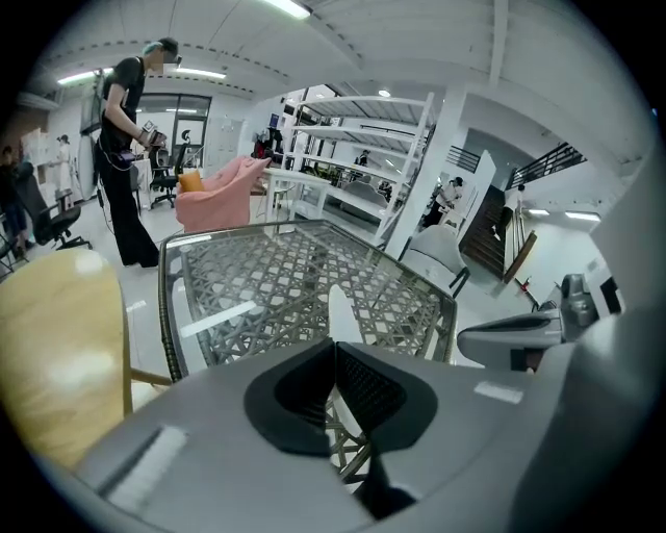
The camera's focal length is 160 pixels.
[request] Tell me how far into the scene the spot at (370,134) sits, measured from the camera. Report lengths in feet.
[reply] Approximately 4.8 feet.
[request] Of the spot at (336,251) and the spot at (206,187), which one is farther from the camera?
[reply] The spot at (206,187).
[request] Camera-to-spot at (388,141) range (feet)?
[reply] Approximately 4.9 feet.
